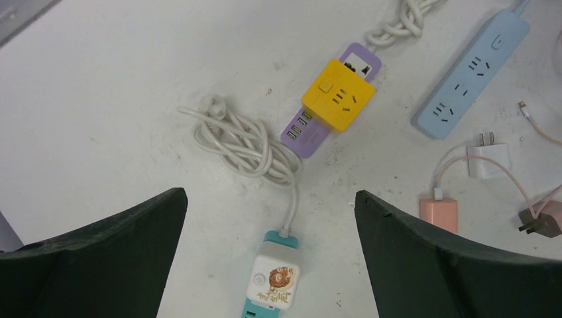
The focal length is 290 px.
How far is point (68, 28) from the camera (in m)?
0.415
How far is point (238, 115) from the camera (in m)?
0.393
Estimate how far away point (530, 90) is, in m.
0.376
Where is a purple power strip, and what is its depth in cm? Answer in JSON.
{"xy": [305, 134], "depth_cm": 37.3}
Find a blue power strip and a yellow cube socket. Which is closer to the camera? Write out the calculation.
Blue power strip: pixel (488, 51), depth ≈ 35.0 cm
Yellow cube socket: pixel (336, 97), depth ≈ 30.7 cm
Depths: 30.7 < 35.0
Closer to the camera: yellow cube socket
